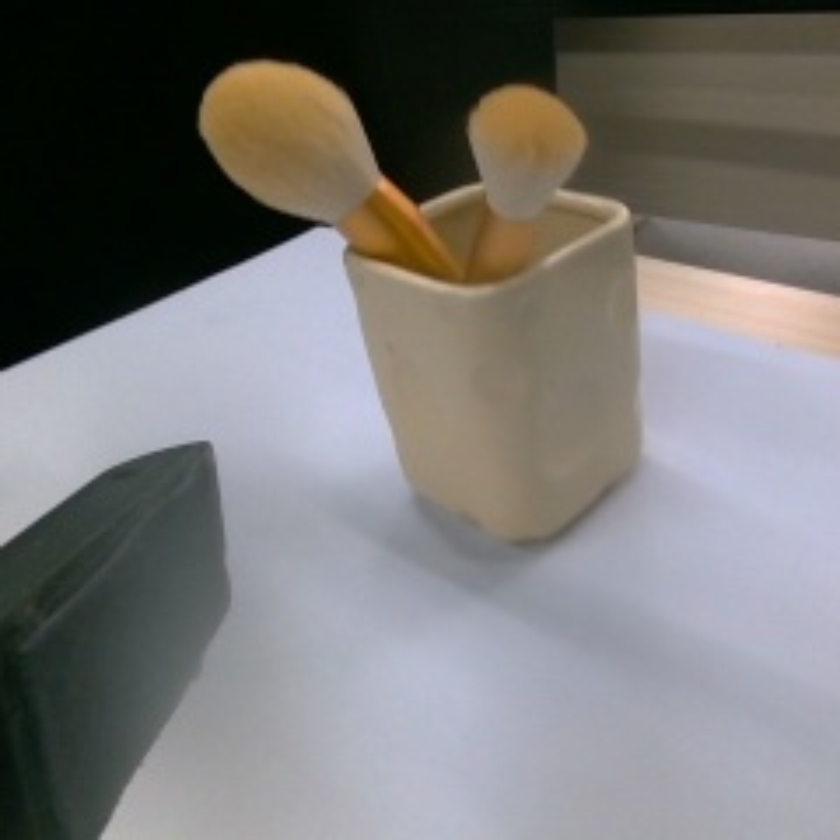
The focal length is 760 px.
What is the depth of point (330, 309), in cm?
48.2
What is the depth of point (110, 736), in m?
0.067
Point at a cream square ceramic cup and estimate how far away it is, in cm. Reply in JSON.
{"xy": [505, 358], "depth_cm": 23.4}
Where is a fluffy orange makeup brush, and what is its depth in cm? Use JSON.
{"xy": [526, 131], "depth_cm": 18.4}
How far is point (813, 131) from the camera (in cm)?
134.3
